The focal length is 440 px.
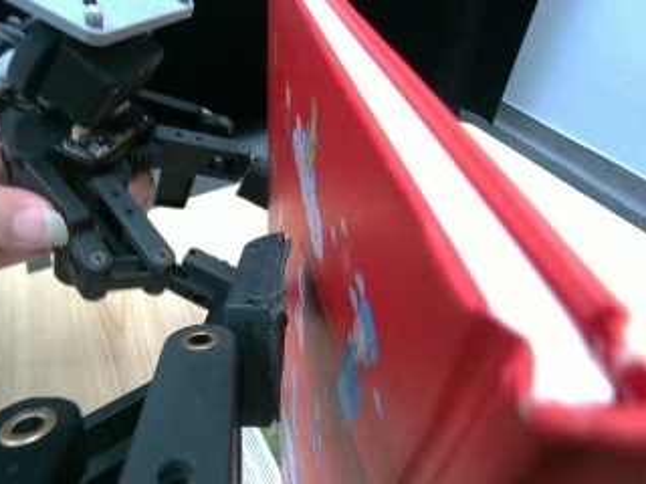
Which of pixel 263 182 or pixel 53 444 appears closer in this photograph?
pixel 53 444

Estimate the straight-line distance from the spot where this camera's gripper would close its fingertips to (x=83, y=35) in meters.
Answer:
0.12

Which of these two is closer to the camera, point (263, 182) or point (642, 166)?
point (263, 182)

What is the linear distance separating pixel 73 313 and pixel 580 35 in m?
1.64

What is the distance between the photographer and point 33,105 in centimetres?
16.5

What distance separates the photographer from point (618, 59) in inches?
53.13

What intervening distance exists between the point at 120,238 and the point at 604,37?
1632 millimetres

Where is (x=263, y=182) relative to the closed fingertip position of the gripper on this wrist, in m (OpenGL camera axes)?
(-0.033, 0.037, -0.110)

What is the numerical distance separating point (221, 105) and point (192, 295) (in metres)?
1.34

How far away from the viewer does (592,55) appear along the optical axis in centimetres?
140.8

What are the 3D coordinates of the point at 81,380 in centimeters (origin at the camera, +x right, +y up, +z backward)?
(-17.3, -10.0, -30.5)

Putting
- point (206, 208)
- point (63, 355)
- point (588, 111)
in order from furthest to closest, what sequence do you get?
point (588, 111)
point (206, 208)
point (63, 355)

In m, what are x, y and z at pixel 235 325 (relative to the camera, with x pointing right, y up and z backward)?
(-0.017, -0.016, -0.084)

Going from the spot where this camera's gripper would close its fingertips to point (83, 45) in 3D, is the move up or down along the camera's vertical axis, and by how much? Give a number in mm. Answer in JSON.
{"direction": "up", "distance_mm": 78}

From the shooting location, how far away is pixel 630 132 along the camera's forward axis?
1389 mm

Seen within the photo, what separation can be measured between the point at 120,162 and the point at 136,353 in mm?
188

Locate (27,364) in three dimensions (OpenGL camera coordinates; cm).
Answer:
(-21.9, -9.1, -31.1)

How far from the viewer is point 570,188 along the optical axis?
48.4 cm

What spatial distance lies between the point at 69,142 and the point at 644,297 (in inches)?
17.01

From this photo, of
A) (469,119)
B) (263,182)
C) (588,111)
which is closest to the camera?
(263,182)

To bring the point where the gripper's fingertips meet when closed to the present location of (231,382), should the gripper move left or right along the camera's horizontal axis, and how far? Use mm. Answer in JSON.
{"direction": "left", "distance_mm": 17}

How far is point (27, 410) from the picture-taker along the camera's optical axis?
0.06 m

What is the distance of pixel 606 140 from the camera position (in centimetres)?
146.3

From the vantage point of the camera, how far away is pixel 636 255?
414mm

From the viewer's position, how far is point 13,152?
0.15 metres

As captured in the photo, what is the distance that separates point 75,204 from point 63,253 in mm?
23

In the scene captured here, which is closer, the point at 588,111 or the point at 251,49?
the point at 251,49
